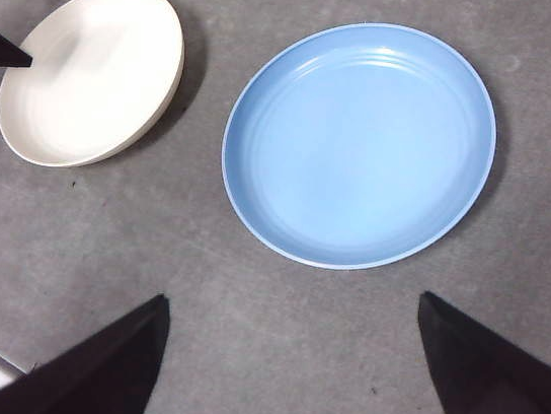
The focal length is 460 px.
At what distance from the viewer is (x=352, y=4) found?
1.334 feet

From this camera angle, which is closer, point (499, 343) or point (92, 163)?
point (499, 343)

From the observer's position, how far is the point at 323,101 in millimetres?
373

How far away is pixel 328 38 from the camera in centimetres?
37.2

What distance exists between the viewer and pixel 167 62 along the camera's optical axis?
17.12 inches

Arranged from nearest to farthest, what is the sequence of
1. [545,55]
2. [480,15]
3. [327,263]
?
[327,263], [545,55], [480,15]

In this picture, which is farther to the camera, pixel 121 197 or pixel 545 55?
pixel 121 197

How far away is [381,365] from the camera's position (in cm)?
29.9

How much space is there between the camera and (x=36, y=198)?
43.9 cm

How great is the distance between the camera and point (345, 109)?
1.199 feet

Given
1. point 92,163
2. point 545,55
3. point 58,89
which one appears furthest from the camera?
point 58,89

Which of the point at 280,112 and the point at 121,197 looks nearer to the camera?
the point at 280,112

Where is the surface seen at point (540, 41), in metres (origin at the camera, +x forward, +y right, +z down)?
(0.341, 0.203, -0.127)

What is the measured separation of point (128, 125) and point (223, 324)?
20.5cm

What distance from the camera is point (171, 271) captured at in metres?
0.369

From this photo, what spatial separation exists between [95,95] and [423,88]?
0.307 m

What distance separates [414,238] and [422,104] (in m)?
0.110

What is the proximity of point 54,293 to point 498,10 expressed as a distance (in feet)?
1.421

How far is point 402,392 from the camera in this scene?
0.951 feet

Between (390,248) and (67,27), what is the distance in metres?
0.400

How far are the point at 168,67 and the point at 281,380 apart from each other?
29.5 centimetres

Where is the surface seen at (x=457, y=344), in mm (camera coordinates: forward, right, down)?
(97, 39, 29)

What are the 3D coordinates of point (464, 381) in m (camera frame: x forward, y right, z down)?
(0.095, 0.040, 0.036)
